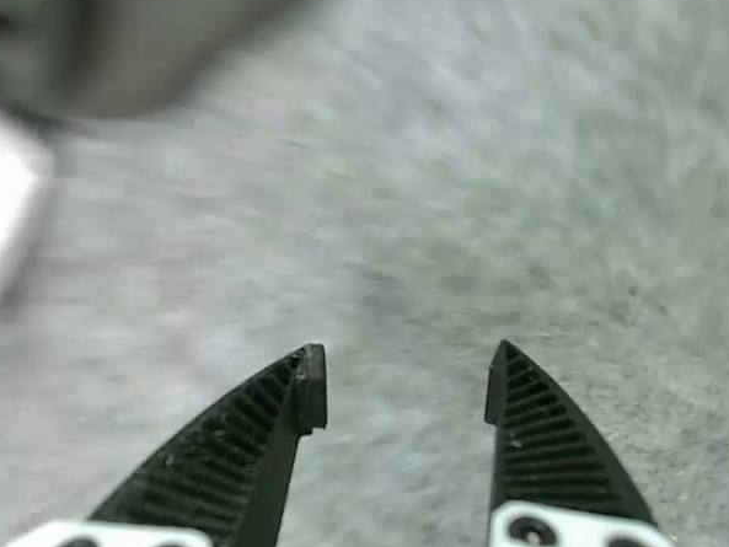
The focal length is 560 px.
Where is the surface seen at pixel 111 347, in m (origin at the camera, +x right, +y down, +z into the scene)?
(-0.065, 0.019, 0.142)

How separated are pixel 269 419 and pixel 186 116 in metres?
0.068

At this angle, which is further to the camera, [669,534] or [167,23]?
[669,534]

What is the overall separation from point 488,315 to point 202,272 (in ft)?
0.235

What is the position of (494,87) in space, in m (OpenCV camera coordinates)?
(0.028, -0.040, 0.121)

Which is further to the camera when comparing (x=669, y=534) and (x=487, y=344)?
(x=669, y=534)

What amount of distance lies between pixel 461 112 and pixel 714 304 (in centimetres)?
8.1

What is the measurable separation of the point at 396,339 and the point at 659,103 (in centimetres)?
8.0

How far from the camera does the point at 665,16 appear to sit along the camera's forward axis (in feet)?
0.383

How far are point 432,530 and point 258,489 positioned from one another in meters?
0.095

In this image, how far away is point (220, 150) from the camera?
0.125m

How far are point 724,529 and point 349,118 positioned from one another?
0.528 ft

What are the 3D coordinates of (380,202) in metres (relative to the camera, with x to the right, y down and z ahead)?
(0.004, -0.017, 0.130)

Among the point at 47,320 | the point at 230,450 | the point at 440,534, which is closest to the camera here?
the point at 230,450

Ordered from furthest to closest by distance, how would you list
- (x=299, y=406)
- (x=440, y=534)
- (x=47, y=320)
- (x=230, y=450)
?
(x=440, y=534)
(x=47, y=320)
(x=299, y=406)
(x=230, y=450)

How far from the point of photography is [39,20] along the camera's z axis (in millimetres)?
114

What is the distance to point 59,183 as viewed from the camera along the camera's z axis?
0.415 feet

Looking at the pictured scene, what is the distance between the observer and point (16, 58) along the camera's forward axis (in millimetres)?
116

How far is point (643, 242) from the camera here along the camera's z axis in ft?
0.444

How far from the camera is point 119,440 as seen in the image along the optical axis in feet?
0.496

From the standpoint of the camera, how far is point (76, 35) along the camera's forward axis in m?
0.115

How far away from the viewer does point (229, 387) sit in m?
0.146
